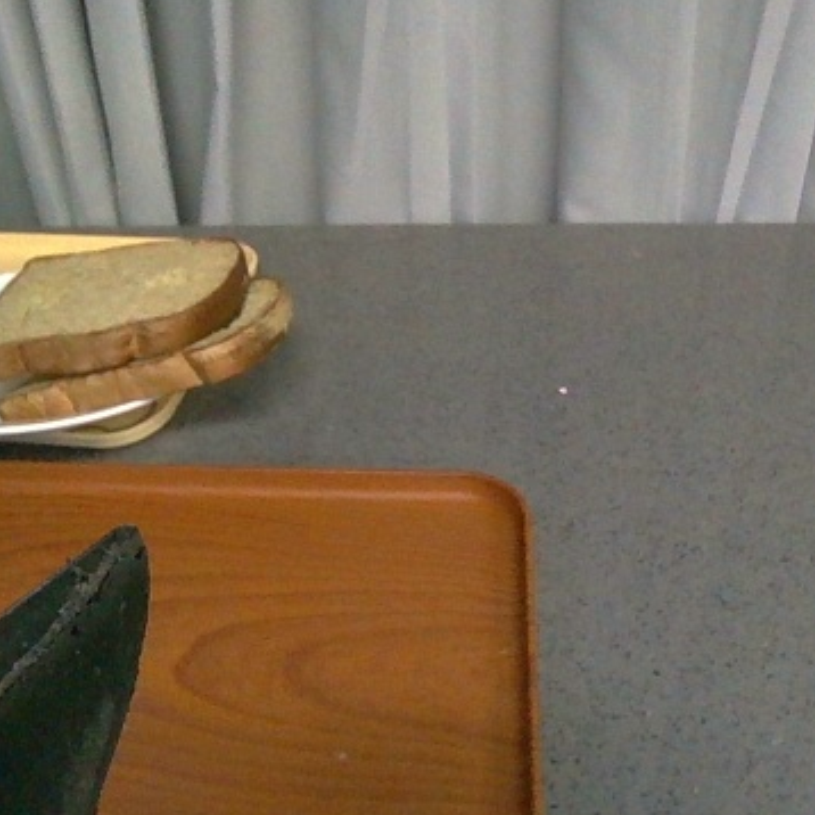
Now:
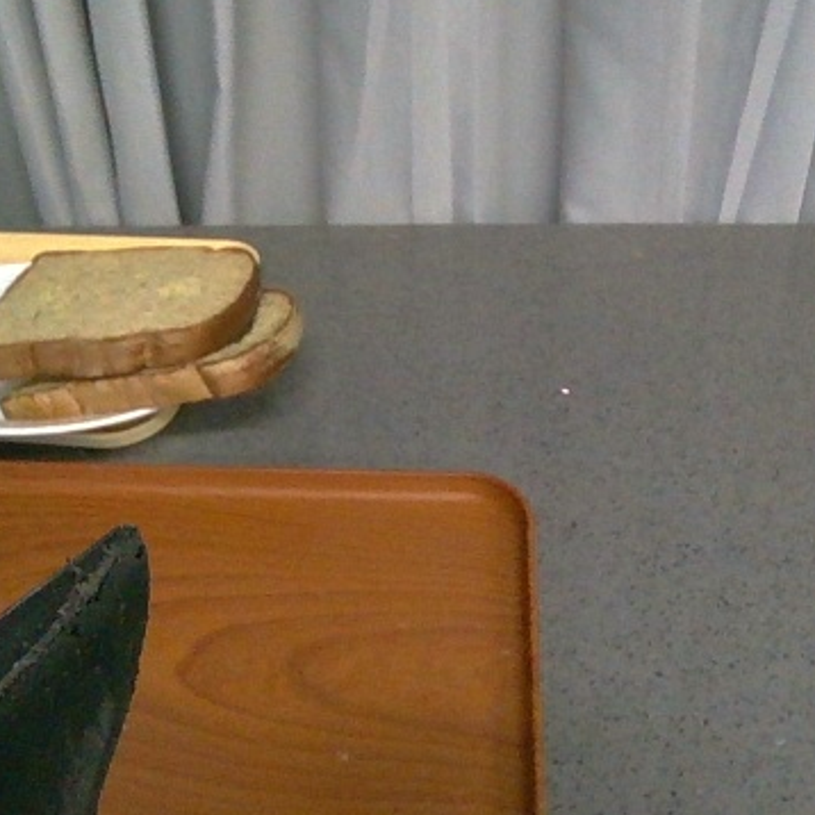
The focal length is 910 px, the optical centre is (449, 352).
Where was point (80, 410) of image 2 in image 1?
[74, 408]
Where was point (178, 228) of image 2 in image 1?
[176, 228]
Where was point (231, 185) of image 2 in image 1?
[228, 186]
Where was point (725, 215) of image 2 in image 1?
[723, 214]
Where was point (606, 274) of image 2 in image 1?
[604, 274]
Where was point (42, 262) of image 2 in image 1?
[33, 267]
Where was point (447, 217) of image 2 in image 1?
[445, 216]
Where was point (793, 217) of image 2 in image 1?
[791, 216]
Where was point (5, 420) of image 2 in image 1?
[1, 421]
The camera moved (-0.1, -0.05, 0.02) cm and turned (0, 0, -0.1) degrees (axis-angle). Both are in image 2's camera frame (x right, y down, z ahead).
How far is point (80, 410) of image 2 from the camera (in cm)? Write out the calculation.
Match in image 1: (74, 408)
Lens distortion: small
Without the rotation = (74, 408) rotated by (0, 0, 0.1) degrees = (74, 407)
Parallax in x = 74 - 80 = -6 px, too small to triangulate
Estimated depth ≈ 45.4 cm
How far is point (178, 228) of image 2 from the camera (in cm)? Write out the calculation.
Match in image 1: (176, 228)
Lens distortion: small
Without the rotation = (176, 228) rotated by (0, 0, 0.1) degrees = (176, 228)
Parallax in x = 176 - 178 = -2 px, too small to triangulate
Estimated depth ≈ 71.0 cm
